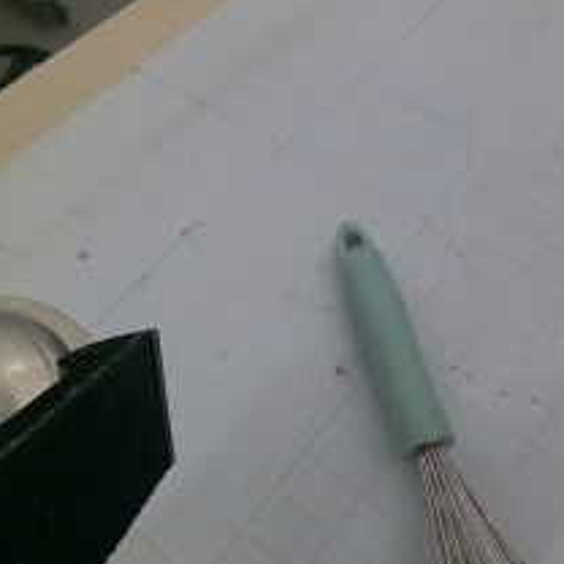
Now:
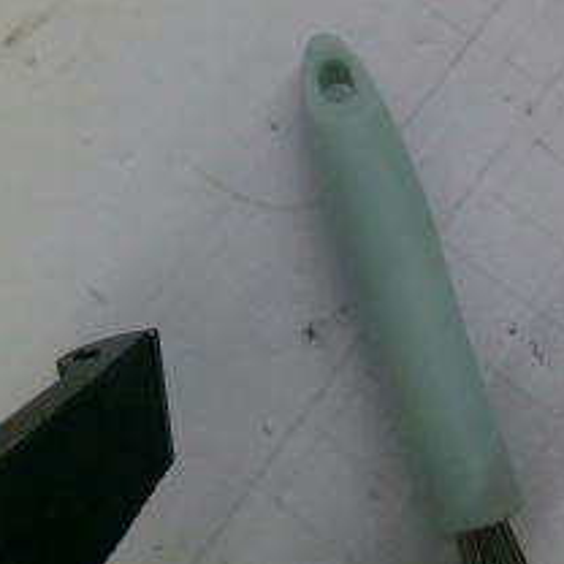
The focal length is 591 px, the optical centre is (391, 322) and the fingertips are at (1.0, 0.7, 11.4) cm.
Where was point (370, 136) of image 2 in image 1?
[370, 264]
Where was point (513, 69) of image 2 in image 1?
[450, 236]
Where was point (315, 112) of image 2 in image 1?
[343, 255]
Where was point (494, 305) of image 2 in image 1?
[442, 353]
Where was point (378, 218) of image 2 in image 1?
[374, 301]
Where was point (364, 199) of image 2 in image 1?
[367, 293]
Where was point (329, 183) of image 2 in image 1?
[349, 288]
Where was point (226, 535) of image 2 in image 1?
[287, 482]
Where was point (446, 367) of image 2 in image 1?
[410, 368]
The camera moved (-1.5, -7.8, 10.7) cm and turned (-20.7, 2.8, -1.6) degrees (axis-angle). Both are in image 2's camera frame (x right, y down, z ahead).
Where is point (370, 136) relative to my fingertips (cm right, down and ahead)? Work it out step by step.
Same point in image 1: (370, 264)
Lens distortion: small
Corrected for the turn = (370, 264) rotated by (20.7, -2.8, 1.6) degrees = (342, 28)
Disparity in y = 28 - 136 = -108 px
Pixels from centre = 28 - 322 = -294 px
Depth = (focal length · move down - pixels from centre · move ahead) / disparity = (591 · (-7.8) - (-294) · 10.7) / (-108) = (-4609.8 - (-3145.8)) / (-108) = -1464 / (-108) = 13.6 cm
Right of the camera = (x - centre x) · depth / focal length = (370 - 391) · 13.6 / 591 = -0.5 cm
Down from the camera = (y - centre y) · depth / focal length = (136 - 322) · 13.6 / 591 = -4.3 cm
From the fingertips = (right, down, depth) - fingertips = (-0.5, -4.3, 13.6) - (1.0, 0.7, 11.4) = (-1.5, -5.0, 2.2) cm
Between the fingers? no
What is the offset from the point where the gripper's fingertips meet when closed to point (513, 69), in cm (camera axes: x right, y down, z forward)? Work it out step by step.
Same point in image 1: (450, 236)
Lens distortion: small
Corrected for the turn = (450, 236) rotated by (20.7, -2.8, 1.6) degrees = (432, -3)
Disparity in x = 432 - 513 = -81 px
Pixels from centre = 432 - 391 = 41 px
Depth = (focal length · move right - pixels from centre · move ahead) / disparity = (591 · (-1.5) - 41 · 10.7) / (-81) = (-886.5 - 438.7) / (-81) = -1325.2 / (-81) = 16.4 cm
Right of the camera = (x - centre x) · depth / focal length = (513 - 391) · 16.4 / 591 = 3.4 cm
Down from the camera = (y - centre y) · depth / focal length = (69 - 322) · 16.4 / 591 = -7.0 cm
From the fingertips = (right, down, depth) - fingertips = (3.4, -7.0, 16.4) - (1.0, 0.7, 11.4) = (2.4, -7.7, 5.0) cm
Between the fingers? no
